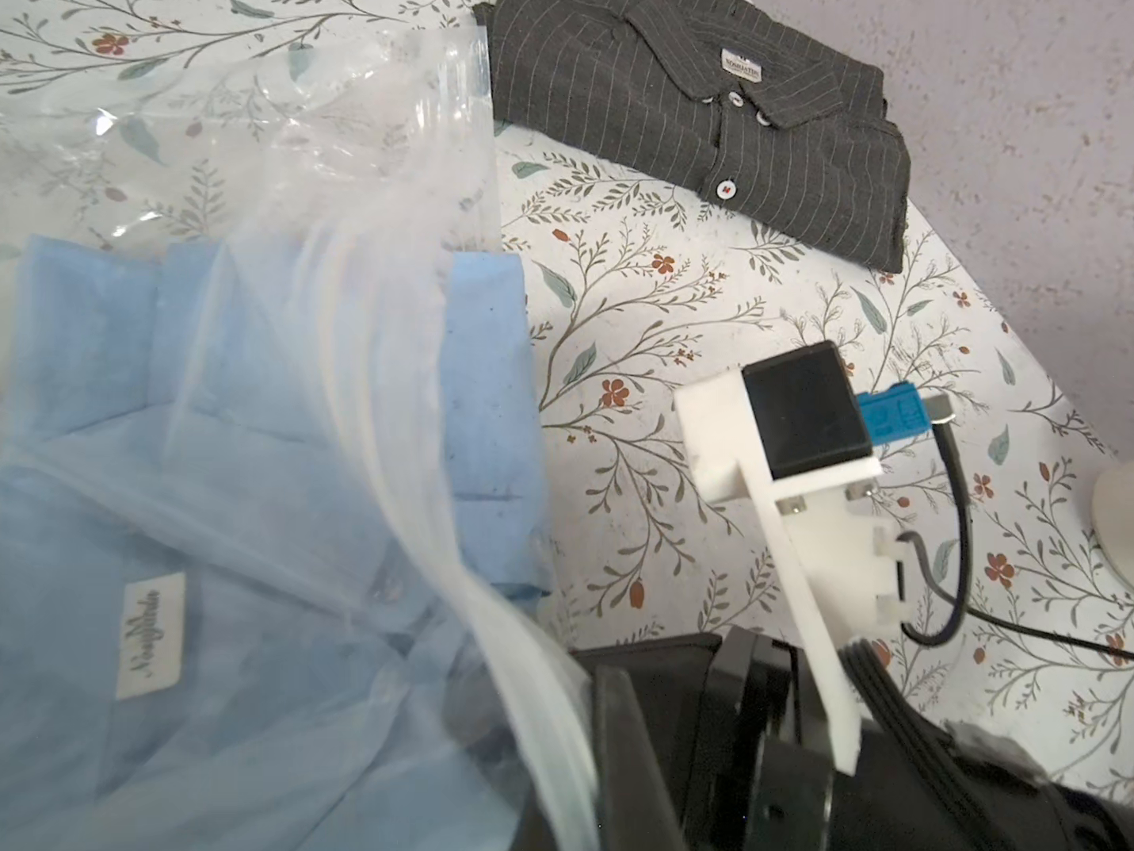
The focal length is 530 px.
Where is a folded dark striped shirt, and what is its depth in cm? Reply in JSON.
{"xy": [705, 111], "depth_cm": 35.8}
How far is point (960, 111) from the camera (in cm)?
42.5
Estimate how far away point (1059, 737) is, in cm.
26.9
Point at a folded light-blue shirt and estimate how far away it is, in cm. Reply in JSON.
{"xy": [155, 546], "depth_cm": 18.2}
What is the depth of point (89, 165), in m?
0.251
